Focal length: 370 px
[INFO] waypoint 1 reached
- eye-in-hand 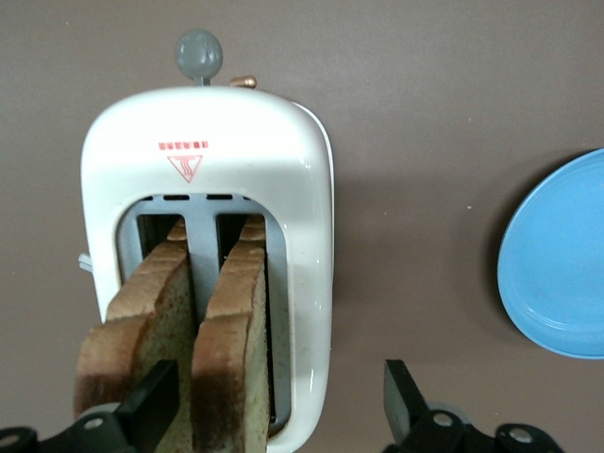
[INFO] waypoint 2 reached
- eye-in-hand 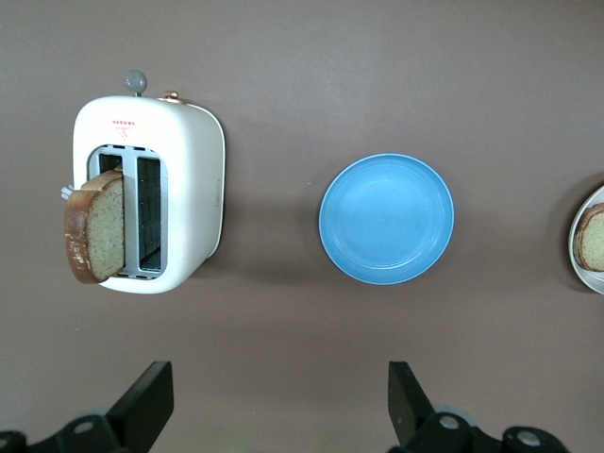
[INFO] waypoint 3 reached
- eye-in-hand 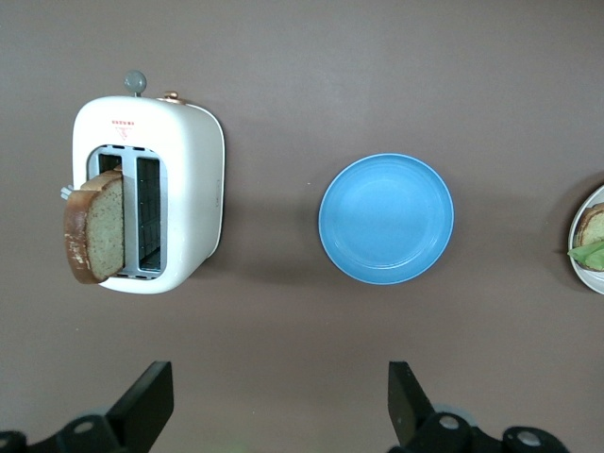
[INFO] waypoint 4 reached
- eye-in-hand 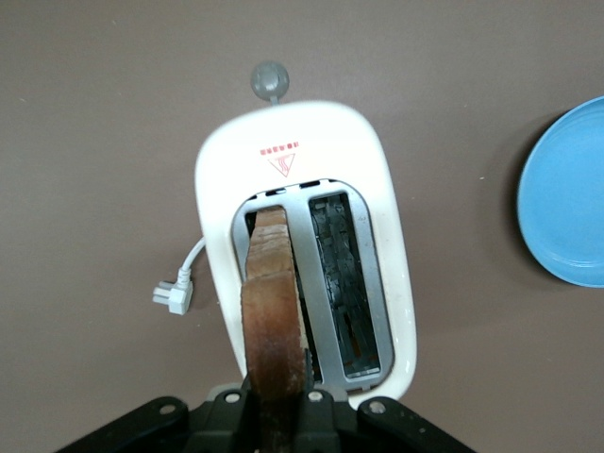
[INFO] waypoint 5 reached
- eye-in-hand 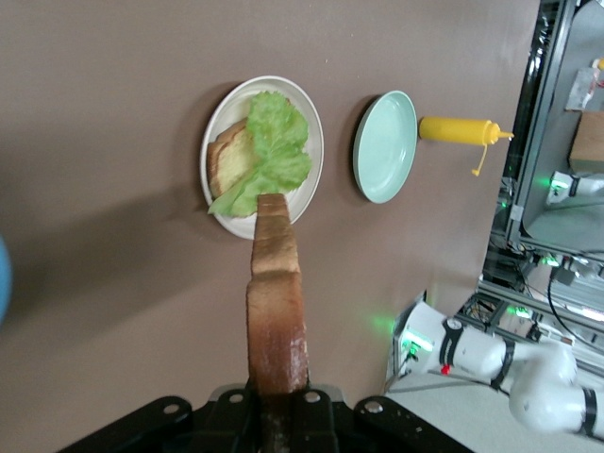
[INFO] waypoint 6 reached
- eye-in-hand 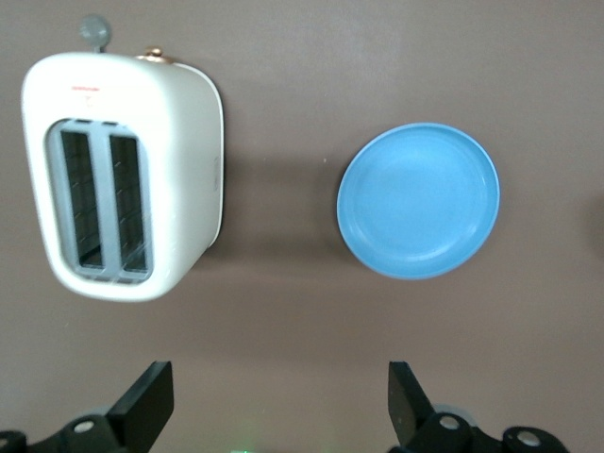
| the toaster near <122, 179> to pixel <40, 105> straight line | 8 centimetres |
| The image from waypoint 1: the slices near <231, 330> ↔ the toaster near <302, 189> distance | 8 centimetres |
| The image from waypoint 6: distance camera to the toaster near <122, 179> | 33 centimetres |
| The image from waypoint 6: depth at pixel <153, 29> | 42 centimetres |
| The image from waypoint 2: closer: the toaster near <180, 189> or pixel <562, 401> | The toaster near <180, 189> |
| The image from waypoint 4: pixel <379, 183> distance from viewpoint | 23 centimetres |
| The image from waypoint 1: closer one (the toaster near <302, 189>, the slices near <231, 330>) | The slices |
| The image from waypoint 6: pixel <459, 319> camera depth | 53 centimetres |
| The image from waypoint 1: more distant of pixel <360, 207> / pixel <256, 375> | Pixel <360, 207> |
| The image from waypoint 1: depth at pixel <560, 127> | 31 centimetres |
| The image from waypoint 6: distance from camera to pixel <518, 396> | 57 centimetres |
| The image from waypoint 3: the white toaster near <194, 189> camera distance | 42 centimetres |
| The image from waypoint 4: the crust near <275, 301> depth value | 13 centimetres |
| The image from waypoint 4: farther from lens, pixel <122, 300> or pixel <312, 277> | Pixel <122, 300> |
